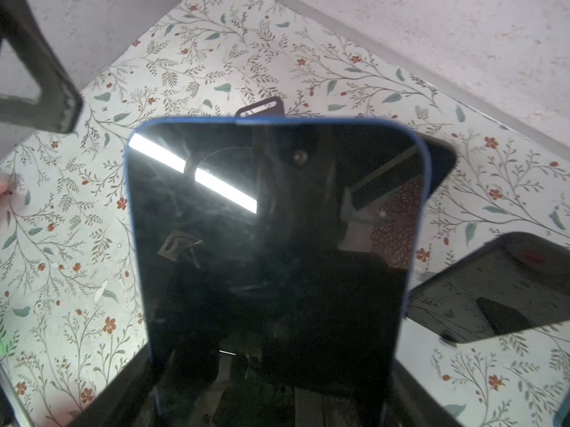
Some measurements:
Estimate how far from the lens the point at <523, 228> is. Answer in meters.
0.340
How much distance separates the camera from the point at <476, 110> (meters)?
0.390
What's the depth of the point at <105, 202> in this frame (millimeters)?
353
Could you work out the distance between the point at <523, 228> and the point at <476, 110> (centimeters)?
17.5
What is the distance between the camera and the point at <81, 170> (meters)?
0.368
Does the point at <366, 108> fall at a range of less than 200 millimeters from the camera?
Nope.
